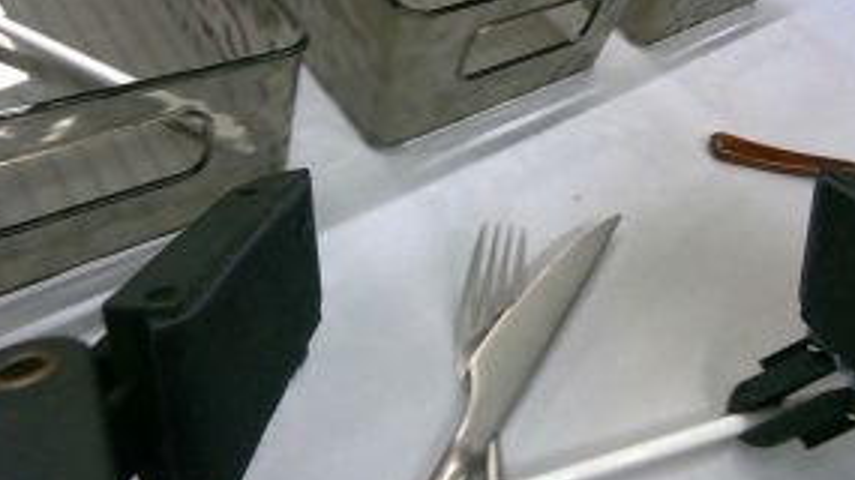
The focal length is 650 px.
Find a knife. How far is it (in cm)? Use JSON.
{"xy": [508, 355], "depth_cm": 23.2}
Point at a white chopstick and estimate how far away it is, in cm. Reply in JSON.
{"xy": [718, 430], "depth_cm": 23.5}
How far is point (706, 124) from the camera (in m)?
0.37
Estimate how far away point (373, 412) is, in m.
0.21
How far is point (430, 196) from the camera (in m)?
0.28
